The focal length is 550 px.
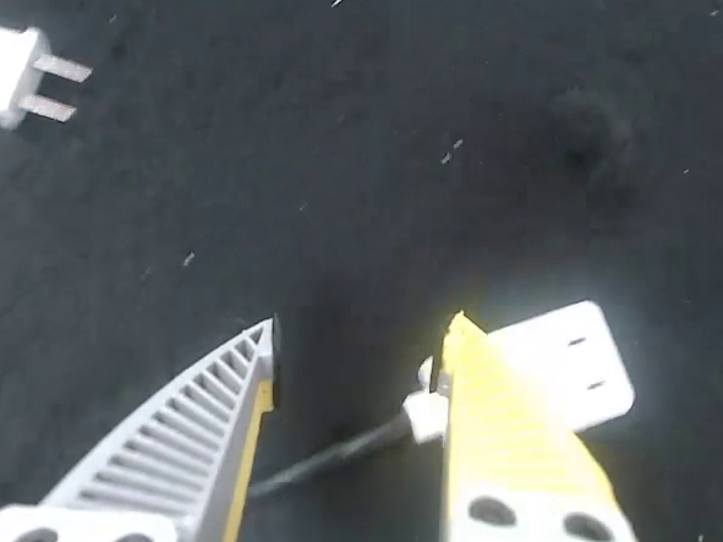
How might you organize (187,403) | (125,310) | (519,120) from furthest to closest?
1. (519,120)
2. (125,310)
3. (187,403)

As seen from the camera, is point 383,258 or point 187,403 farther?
point 383,258

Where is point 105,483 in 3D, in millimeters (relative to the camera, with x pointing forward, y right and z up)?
(81, -37, -31)

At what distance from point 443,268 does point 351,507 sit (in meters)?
0.073

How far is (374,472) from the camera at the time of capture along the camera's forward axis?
0.155 metres

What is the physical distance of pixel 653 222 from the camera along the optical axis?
0.192 m

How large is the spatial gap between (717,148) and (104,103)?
210 millimetres

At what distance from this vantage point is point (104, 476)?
0.082m

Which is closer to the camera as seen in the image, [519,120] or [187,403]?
[187,403]

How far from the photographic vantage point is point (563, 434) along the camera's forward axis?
0.308 feet

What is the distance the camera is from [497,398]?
4.08 inches

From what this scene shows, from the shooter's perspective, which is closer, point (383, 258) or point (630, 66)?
point (383, 258)

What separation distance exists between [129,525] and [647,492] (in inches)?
5.97

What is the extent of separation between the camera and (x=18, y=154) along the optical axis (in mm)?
159

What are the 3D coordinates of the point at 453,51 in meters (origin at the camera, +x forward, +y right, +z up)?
(0.196, 0.032, 0.077)

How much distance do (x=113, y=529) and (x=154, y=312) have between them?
0.092m

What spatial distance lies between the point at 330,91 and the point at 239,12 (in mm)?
42

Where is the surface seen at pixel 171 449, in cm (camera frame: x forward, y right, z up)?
(8.8, -3.0, -2.8)

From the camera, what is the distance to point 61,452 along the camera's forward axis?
0.142 meters

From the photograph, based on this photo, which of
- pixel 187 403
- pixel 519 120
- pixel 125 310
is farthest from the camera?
pixel 519 120

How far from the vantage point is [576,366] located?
169 mm

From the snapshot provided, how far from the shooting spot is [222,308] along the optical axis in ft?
0.520

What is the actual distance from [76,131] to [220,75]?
0.156 feet
